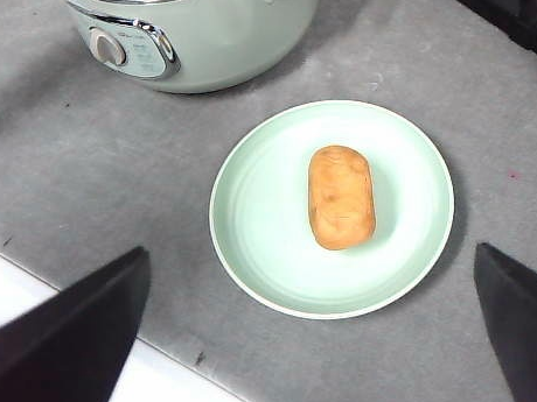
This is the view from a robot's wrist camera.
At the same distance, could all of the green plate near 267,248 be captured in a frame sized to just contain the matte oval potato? no
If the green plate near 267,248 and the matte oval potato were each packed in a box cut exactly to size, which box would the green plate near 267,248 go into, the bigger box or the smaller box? the bigger box
